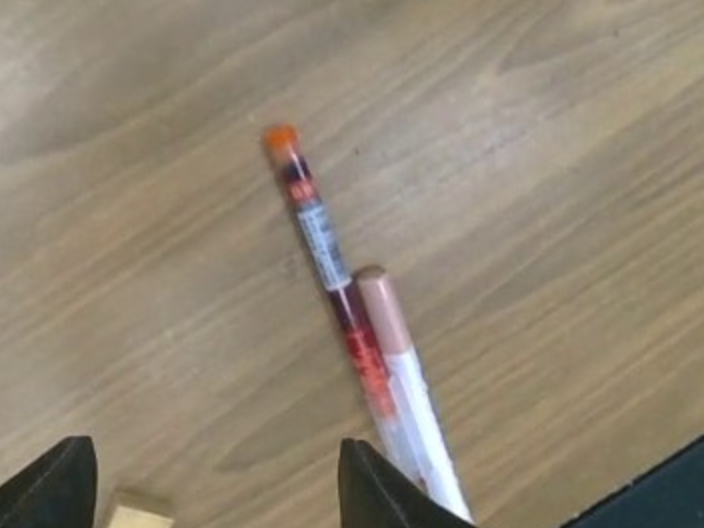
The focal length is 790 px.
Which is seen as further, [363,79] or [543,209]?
[543,209]

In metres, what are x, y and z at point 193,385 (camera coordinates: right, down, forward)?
(-0.058, 0.044, 0.277)

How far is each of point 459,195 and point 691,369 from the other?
13.5cm

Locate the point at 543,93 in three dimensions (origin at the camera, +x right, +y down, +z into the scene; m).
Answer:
(0.067, -0.060, 0.300)

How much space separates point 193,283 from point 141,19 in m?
0.087

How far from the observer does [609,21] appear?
0.303 metres

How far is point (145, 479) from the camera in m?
0.278

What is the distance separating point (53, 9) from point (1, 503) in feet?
0.609

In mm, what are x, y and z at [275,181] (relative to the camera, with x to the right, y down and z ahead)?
(-27, -28, 274)

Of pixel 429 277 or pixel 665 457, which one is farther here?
pixel 665 457

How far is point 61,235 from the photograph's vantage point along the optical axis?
253 millimetres

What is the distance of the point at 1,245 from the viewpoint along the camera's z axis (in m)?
0.247

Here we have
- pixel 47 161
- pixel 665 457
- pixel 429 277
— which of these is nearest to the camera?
pixel 47 161

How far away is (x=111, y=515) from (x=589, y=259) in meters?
0.206

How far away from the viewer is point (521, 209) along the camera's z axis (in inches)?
12.05

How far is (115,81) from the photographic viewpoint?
25.1 cm

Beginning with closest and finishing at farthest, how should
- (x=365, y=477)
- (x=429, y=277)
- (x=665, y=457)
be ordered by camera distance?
(x=365, y=477) < (x=429, y=277) < (x=665, y=457)

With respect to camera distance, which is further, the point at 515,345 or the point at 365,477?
the point at 515,345

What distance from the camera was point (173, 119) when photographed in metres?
0.259

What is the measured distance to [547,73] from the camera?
29.9 cm

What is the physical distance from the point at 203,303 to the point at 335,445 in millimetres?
78

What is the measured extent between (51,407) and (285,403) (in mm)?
85

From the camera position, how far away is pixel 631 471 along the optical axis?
0.348m
